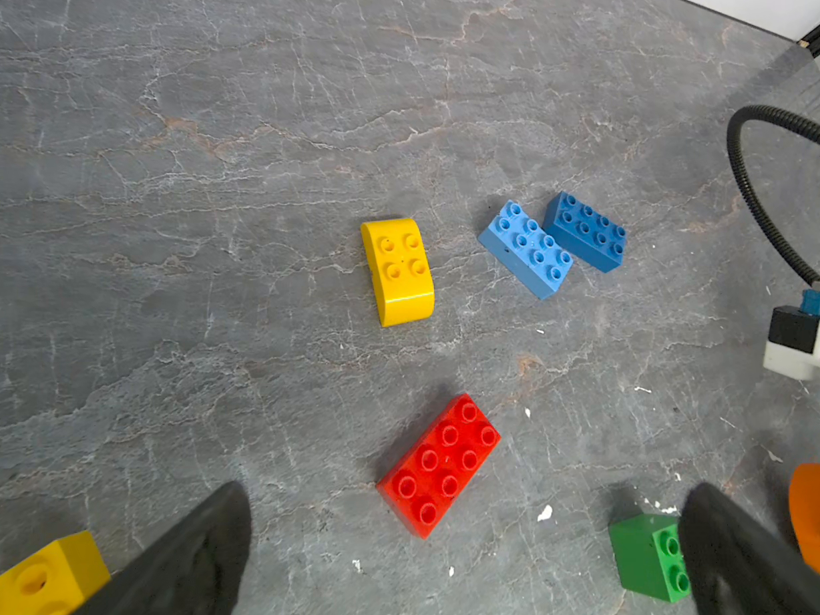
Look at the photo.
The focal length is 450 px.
How far past the fingertips, in the pointing direction, is the red brick at (441, 461)? [inches] Round it.
4 inches
In this picture, the red brick at (441, 461) is left of the gripper or right?
left
